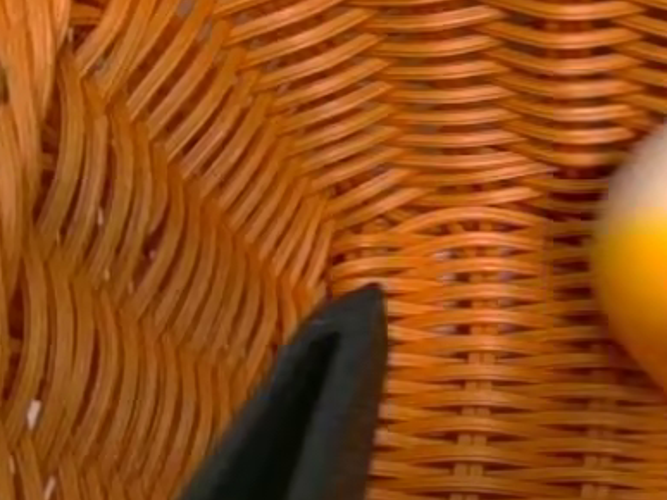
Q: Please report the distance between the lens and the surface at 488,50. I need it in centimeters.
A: Approximately 20.7 centimeters
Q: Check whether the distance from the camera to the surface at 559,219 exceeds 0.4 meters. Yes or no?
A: No
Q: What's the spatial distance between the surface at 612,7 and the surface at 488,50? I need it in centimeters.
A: Approximately 2.4 centimeters
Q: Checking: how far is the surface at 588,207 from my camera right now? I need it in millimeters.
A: Approximately 230 millimeters
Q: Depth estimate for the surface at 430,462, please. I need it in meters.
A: Approximately 0.216 meters
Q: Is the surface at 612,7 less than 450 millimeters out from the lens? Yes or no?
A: Yes
